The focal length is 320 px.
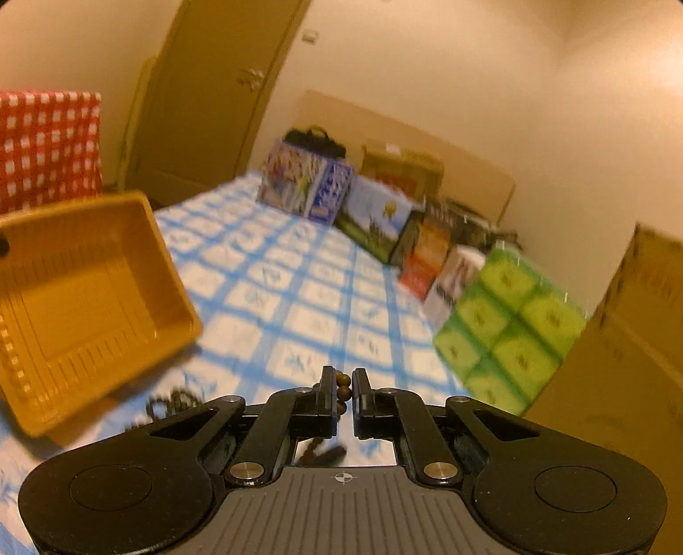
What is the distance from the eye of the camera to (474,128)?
1694 mm

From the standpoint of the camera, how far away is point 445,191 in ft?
5.94

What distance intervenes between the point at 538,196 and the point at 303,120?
4.481 ft

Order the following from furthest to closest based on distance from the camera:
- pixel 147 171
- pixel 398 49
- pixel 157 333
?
pixel 147 171
pixel 398 49
pixel 157 333

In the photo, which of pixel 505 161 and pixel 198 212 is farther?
pixel 505 161

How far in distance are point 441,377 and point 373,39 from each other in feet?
6.19

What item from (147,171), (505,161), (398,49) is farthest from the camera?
(147,171)

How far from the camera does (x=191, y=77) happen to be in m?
1.72

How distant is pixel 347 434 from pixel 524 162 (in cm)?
195.2

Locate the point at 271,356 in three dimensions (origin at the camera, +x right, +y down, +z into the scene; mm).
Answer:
(-99, 112, 450)

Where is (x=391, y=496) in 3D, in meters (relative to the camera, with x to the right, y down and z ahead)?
(0.009, 0.038, 0.049)

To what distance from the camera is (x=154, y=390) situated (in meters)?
0.31

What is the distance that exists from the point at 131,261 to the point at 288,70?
1.78 metres

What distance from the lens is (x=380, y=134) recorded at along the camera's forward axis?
173.3 cm

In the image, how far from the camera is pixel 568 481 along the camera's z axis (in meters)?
0.04

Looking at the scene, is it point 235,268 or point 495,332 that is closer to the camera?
point 495,332

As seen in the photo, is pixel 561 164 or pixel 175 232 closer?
pixel 175 232

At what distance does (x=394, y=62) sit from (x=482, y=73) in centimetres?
53.6

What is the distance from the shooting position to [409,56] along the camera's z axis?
1590 mm

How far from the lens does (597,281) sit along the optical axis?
3.139 ft

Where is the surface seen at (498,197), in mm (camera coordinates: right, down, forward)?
(947, -494, 1800)

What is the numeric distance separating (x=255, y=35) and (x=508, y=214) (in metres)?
1.91

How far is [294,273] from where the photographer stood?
0.72 m
